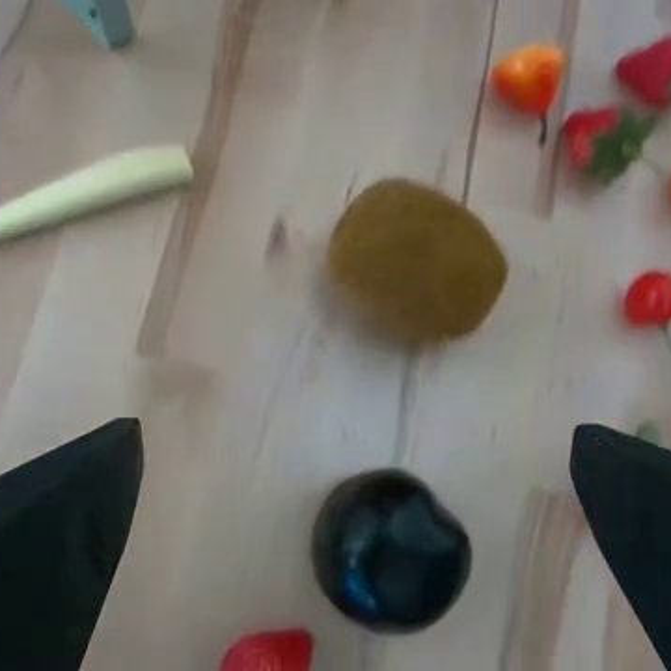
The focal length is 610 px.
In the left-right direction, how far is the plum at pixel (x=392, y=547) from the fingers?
0.7 inches right.
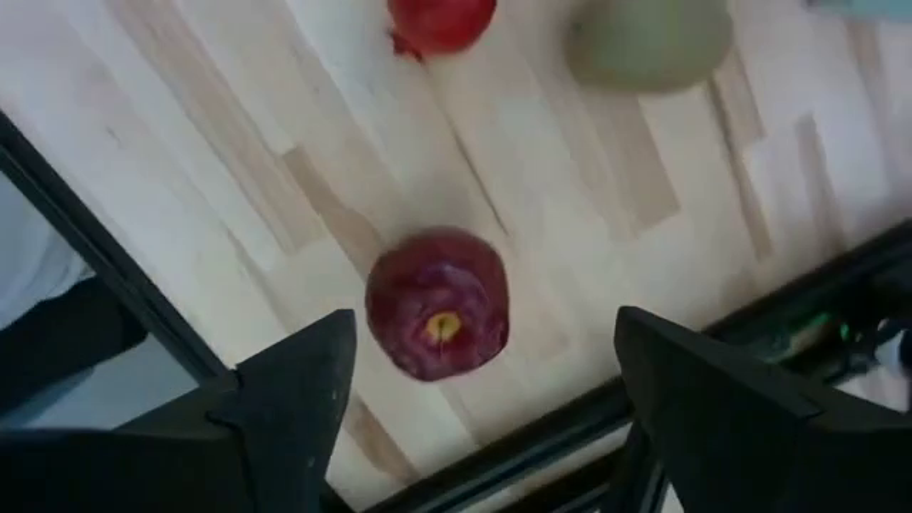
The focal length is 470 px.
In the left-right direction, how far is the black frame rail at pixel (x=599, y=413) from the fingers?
3.2 inches right.
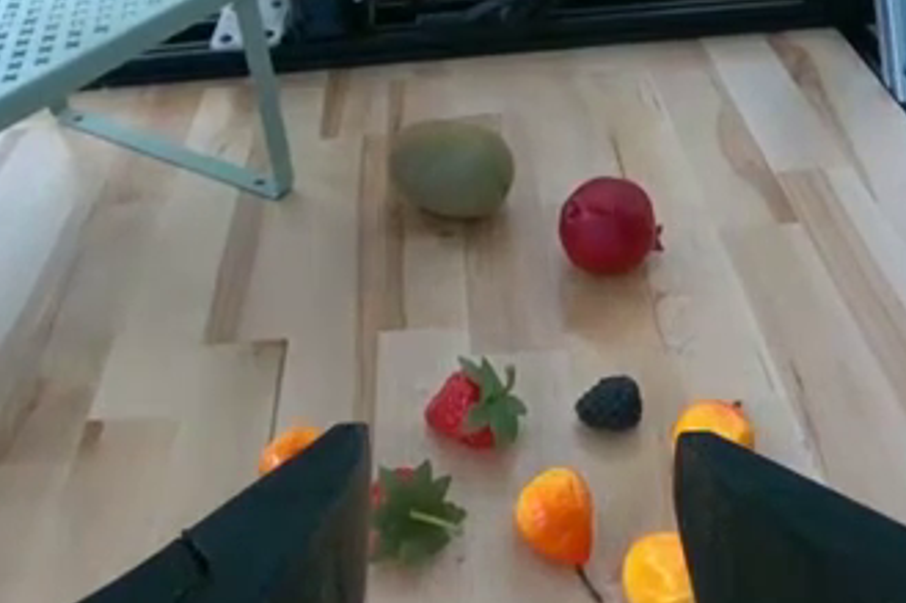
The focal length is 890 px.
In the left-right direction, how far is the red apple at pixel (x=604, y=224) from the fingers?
2.6 inches right.
